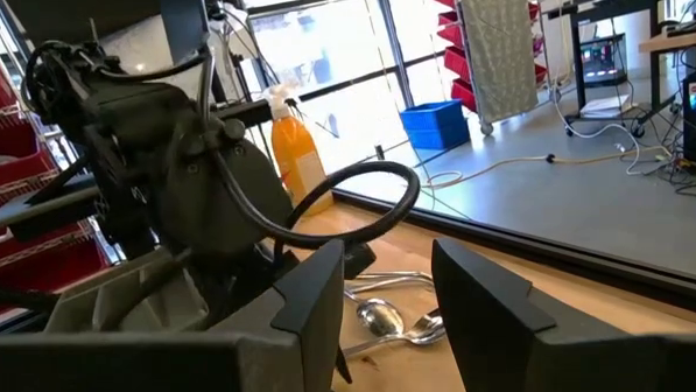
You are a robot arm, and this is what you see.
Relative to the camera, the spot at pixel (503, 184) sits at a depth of 2.66 meters.
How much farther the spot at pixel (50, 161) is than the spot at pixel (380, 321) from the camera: 1.79 meters.
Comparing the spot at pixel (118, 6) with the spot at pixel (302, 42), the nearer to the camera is the spot at pixel (118, 6).
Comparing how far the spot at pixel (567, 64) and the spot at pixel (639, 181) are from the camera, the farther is the spot at pixel (567, 64).
